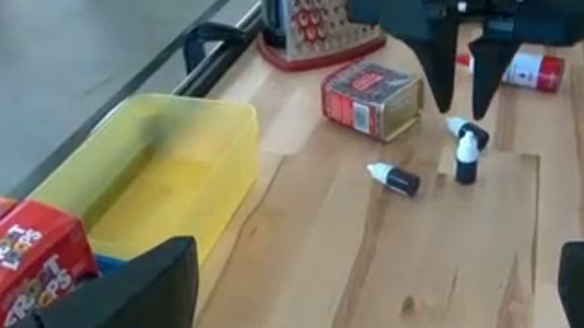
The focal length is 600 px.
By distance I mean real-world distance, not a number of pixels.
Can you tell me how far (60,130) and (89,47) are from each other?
1.725ft

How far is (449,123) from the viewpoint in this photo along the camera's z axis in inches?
19.52

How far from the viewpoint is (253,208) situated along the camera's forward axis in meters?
0.461

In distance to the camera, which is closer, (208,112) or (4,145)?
(208,112)

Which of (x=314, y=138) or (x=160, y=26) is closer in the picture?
(x=314, y=138)

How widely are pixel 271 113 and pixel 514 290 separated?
263 mm

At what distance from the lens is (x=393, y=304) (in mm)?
381

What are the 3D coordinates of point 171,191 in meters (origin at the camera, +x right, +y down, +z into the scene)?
(-0.095, 0.022, 0.485)

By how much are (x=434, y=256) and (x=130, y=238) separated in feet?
0.730

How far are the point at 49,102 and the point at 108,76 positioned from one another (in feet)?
0.719

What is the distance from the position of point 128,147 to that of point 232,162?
11.4 centimetres

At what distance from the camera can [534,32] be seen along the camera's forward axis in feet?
1.197

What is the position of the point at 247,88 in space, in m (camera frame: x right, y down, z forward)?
(-0.042, -0.073, 0.582)

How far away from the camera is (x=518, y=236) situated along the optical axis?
0.408m

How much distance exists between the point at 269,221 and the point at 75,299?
0.368 meters

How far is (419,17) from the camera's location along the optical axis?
14.46 inches

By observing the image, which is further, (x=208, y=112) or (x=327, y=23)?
(x=327, y=23)

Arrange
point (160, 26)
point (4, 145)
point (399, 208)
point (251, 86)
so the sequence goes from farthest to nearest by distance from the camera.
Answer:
point (160, 26) → point (4, 145) → point (251, 86) → point (399, 208)

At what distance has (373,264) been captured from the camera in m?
0.407

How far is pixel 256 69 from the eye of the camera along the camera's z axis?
602mm

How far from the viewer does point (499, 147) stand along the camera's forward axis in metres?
0.476

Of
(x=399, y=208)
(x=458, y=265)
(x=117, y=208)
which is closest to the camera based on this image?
(x=458, y=265)

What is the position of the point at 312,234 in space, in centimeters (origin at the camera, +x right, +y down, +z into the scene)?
(1.5, 5.1, 43.4)
